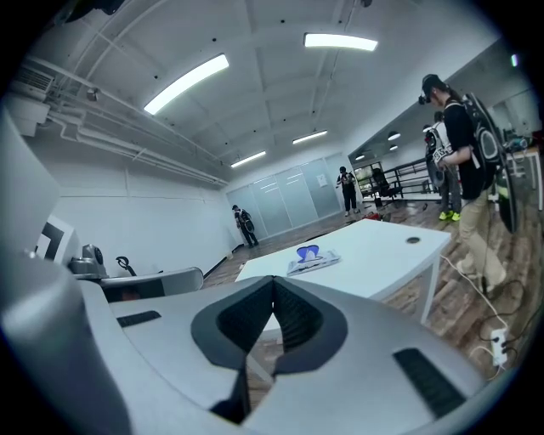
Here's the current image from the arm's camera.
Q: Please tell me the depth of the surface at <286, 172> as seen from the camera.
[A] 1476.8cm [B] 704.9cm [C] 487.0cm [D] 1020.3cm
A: C
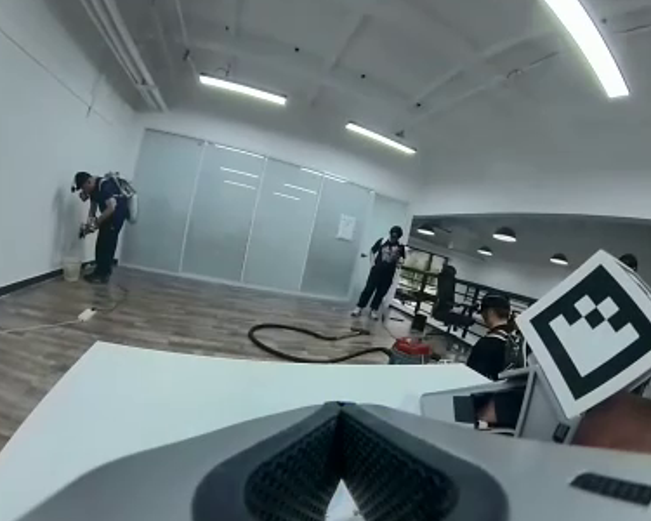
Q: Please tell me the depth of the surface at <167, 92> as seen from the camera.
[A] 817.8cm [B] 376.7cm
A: B
